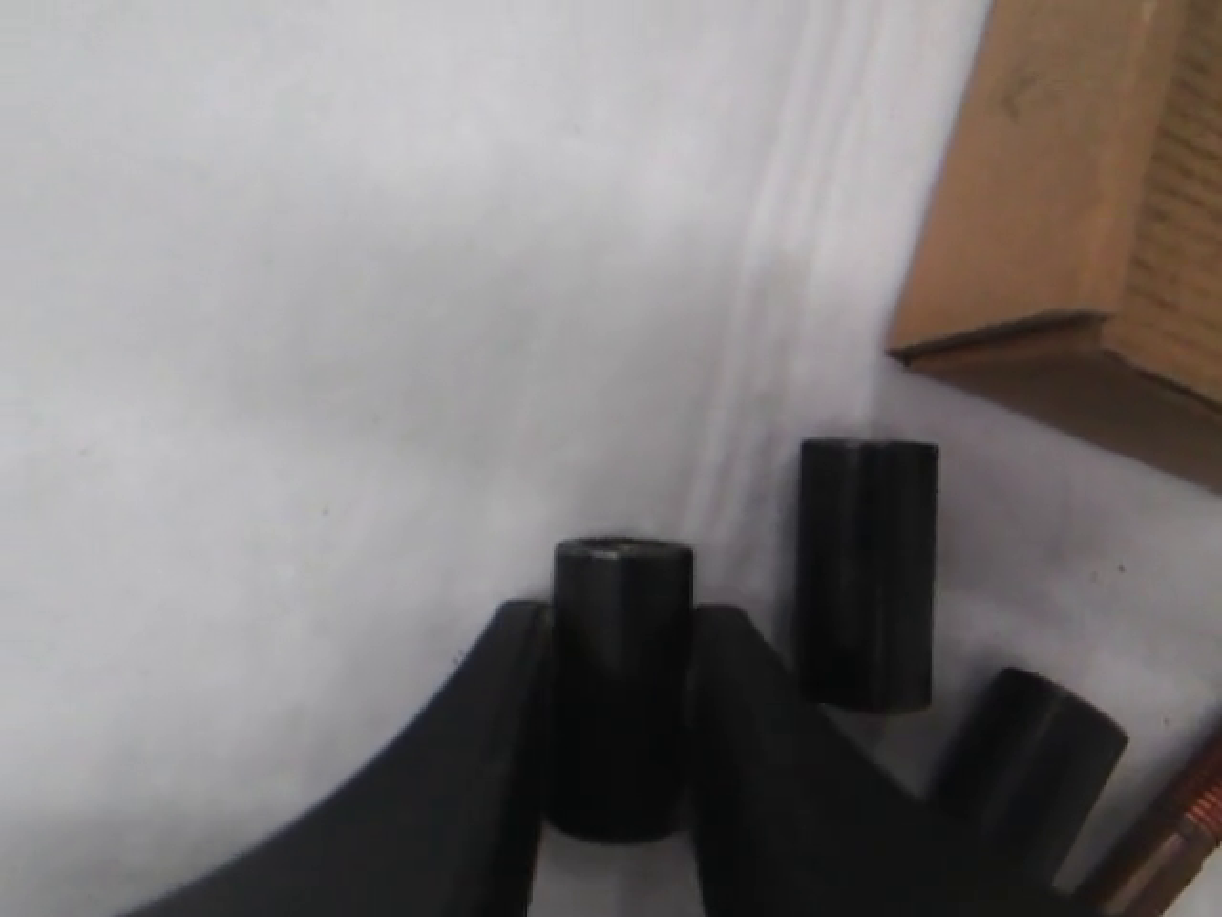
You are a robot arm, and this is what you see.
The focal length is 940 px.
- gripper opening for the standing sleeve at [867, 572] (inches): 0.7
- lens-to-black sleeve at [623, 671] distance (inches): 4.3
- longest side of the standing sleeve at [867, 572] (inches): 1.3
